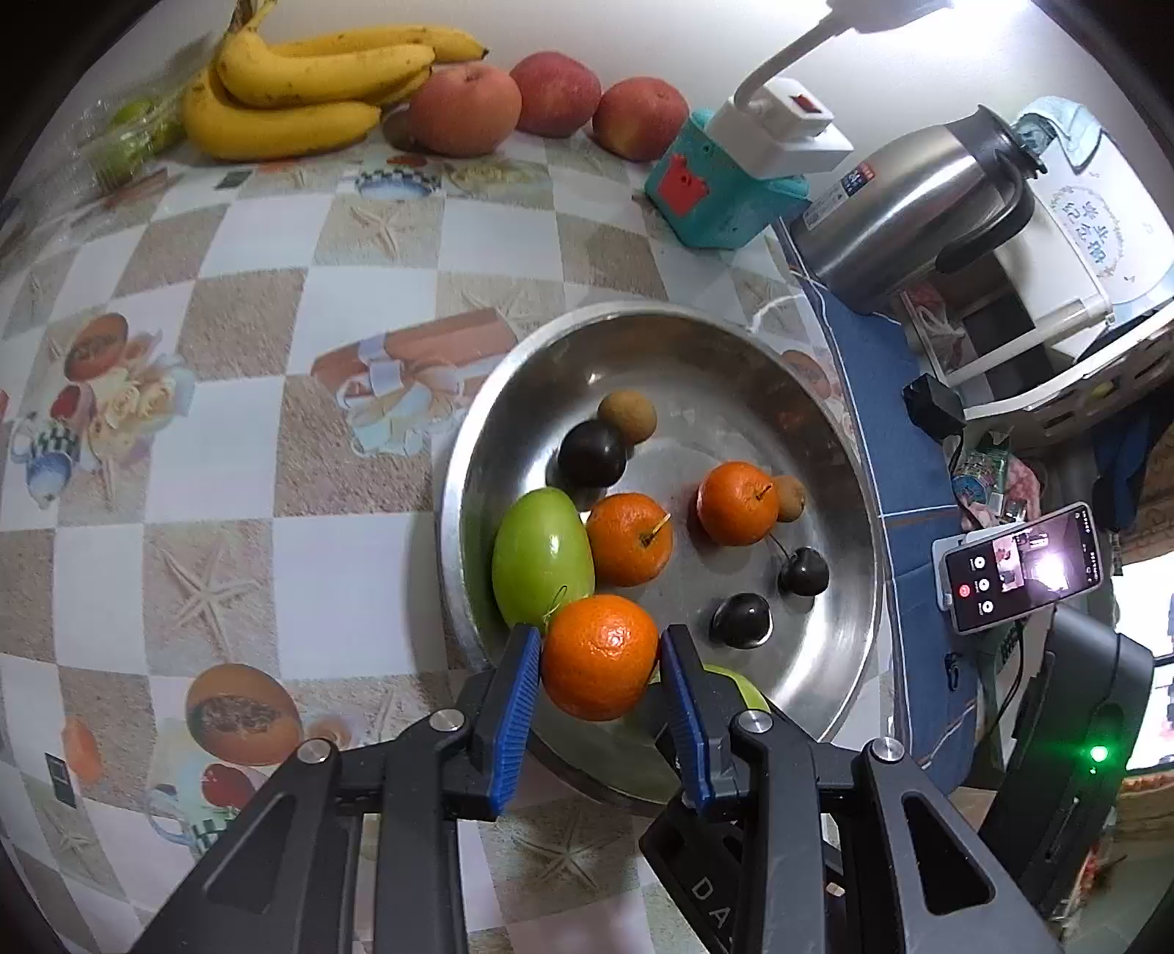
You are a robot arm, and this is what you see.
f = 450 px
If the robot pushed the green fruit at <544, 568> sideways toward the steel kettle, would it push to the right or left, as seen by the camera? Right.
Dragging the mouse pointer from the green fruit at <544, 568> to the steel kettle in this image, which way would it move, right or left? Right.
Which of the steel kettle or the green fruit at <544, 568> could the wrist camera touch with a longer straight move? The steel kettle.
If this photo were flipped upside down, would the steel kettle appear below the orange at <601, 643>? Yes.
